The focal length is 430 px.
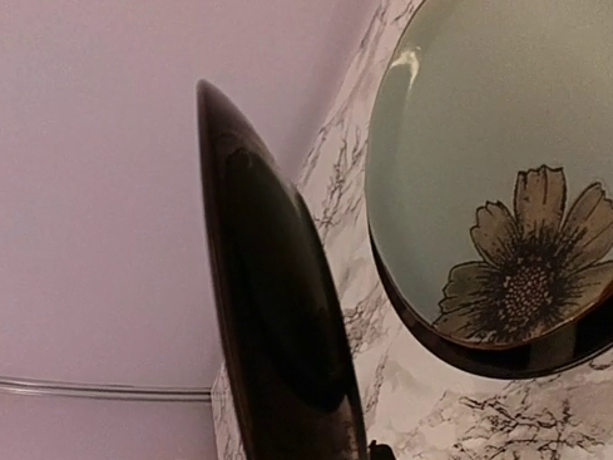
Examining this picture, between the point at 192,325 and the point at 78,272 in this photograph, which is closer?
the point at 78,272

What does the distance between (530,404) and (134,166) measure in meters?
0.486

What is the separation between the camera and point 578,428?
154 mm

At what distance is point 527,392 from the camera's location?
0.187 metres

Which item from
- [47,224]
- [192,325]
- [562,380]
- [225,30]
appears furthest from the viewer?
[192,325]

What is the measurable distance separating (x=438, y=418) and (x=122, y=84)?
43.1cm

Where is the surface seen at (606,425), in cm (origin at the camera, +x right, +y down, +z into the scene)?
(12.9, 8.3, 14.1)

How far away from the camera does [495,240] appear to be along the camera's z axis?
18.2cm

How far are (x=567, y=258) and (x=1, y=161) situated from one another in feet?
1.899

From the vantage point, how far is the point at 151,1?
0.361 m

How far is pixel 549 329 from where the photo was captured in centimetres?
13.3

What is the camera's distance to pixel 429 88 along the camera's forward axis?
23.1cm

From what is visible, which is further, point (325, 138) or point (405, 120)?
point (325, 138)

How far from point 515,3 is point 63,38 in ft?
1.332

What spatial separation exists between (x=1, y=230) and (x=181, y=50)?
15.17 inches

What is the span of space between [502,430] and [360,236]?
0.683 feet

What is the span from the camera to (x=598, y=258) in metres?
0.123

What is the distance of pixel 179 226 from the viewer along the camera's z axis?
595 millimetres

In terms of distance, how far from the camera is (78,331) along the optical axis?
2.472 feet

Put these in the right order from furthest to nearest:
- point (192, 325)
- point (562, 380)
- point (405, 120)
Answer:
point (192, 325)
point (405, 120)
point (562, 380)

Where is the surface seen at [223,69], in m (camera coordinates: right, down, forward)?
(-0.088, -0.170, 0.433)

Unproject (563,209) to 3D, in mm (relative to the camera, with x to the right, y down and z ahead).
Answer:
(100, -9, 148)

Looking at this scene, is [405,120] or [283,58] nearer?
[405,120]
